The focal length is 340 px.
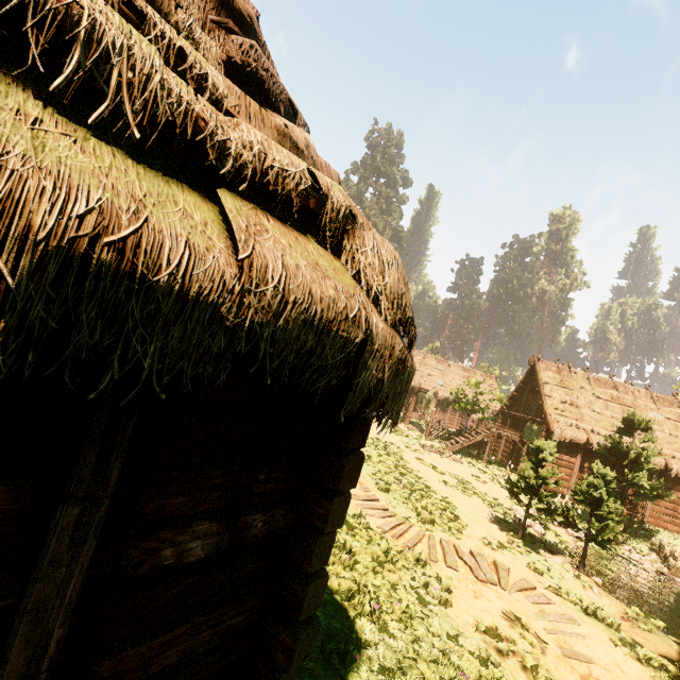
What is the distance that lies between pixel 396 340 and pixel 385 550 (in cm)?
701

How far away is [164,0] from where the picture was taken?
202 cm

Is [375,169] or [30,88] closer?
[30,88]

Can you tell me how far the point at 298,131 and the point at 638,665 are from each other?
11.8 metres

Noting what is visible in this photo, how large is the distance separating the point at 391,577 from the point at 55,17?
8.60m

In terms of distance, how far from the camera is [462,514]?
12.6 meters

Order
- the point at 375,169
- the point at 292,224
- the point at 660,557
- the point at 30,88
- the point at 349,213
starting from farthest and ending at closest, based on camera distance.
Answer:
the point at 375,169
the point at 660,557
the point at 349,213
the point at 292,224
the point at 30,88

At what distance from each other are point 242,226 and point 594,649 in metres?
10.9

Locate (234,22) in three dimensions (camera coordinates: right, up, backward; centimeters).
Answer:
(-96, 289, -309)

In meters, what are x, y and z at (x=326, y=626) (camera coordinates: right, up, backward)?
(-0.19, -4.13, -4.90)

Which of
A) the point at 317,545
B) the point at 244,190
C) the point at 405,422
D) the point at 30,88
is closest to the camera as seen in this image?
the point at 30,88

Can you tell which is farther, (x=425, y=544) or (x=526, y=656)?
(x=425, y=544)

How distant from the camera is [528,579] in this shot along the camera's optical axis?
9.37 m

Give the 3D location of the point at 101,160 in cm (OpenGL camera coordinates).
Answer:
(-79, 59, -112)

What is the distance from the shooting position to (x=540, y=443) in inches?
489

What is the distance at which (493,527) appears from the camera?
41.2ft

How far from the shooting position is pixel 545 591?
9.05 metres

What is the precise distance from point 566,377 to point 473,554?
59.7 ft

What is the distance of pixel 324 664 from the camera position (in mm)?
4207

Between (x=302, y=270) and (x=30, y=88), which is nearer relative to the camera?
(x=30, y=88)

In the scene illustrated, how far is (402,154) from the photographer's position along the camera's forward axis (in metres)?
71.5

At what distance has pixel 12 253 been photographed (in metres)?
0.84

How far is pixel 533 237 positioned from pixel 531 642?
86256mm
